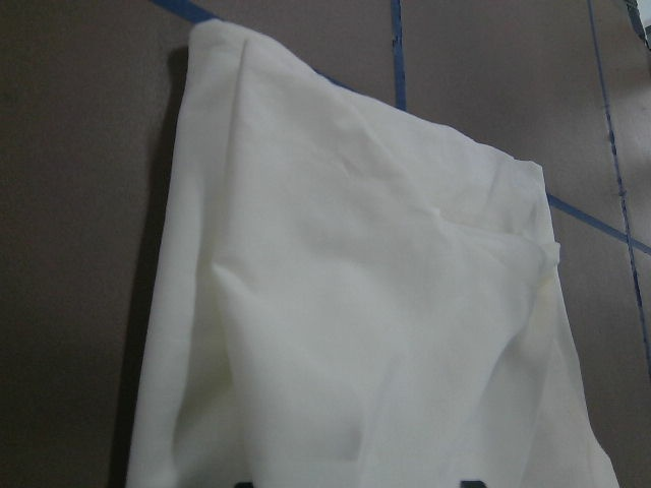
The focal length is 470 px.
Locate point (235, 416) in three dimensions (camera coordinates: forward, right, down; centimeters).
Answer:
(17.0, -3.2, 6.1)

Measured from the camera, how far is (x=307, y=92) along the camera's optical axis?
0.699 ft

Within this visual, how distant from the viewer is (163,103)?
7.49 inches

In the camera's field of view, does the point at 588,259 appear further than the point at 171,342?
Yes

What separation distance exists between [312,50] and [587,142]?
395 millimetres

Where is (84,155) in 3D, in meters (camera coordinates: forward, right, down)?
(0.167, -0.085, -0.032)

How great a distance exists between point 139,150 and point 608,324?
448 millimetres

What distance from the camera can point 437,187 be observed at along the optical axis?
28.8 cm

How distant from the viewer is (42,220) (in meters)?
0.15

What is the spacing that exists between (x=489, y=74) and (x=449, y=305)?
0.776ft

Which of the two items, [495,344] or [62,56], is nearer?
[62,56]

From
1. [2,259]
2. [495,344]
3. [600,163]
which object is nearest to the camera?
[2,259]

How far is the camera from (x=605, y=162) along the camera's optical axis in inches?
21.50

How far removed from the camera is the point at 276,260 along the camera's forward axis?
188 mm

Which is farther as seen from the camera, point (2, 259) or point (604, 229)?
point (604, 229)

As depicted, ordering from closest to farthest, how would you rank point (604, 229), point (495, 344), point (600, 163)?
point (495, 344) < point (604, 229) < point (600, 163)

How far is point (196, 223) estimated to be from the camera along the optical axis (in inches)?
6.98

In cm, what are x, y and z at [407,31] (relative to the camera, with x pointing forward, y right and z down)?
(32.4, 5.6, -14.8)

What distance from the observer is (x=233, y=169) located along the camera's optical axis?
18.5cm

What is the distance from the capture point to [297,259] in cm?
19.6

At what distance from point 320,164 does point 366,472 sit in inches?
5.09

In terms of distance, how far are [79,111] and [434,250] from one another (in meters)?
0.17

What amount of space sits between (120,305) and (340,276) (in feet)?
0.29
